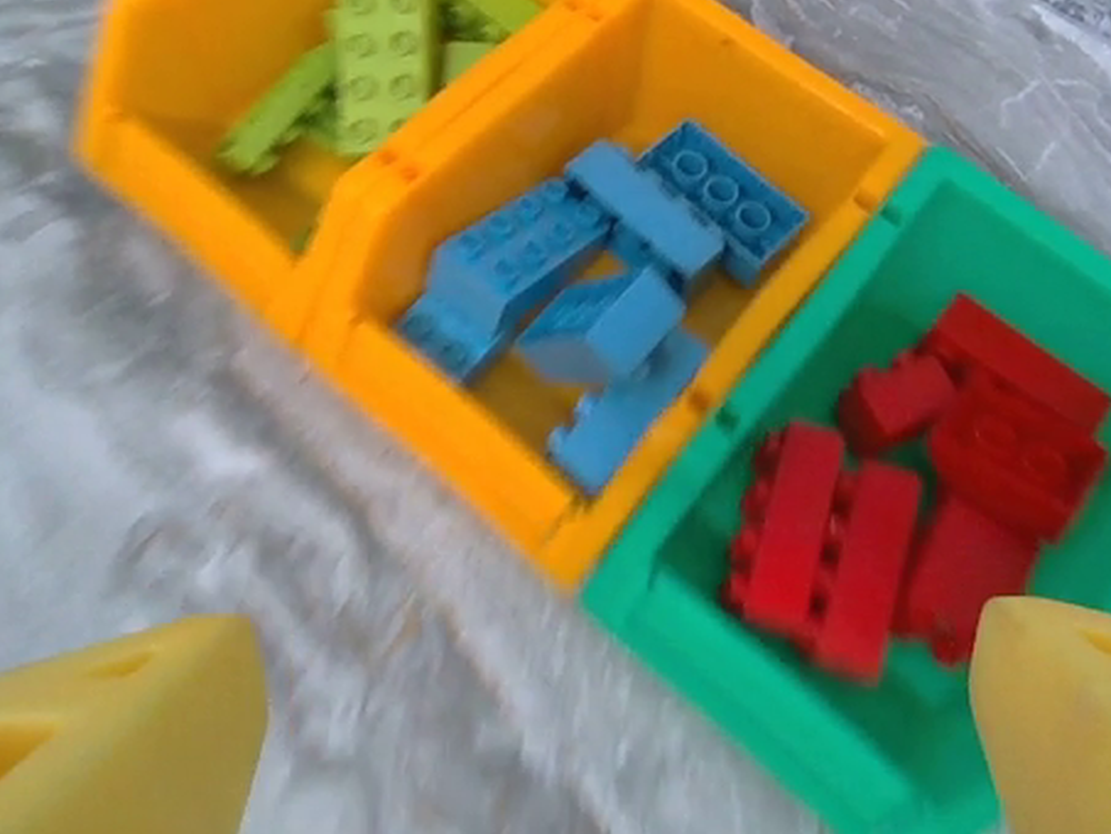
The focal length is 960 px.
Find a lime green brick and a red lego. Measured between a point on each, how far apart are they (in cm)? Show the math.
Lime green brick: pixel (273, 123), depth ≈ 35.8 cm
Red lego: pixel (972, 339), depth ≈ 32.7 cm
Difference in the image plane ≈ 26.2 cm
Depth difference = 35.8 - 32.7 = 3.1 cm
Distance = √(difference in the image plane² + depth difference²) = √(26.2² + 3.1²) = 26.4 cm
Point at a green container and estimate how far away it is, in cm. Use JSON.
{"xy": [987, 234], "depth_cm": 31.2}
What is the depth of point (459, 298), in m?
0.325
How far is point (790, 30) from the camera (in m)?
0.437
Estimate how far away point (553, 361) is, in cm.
32.5
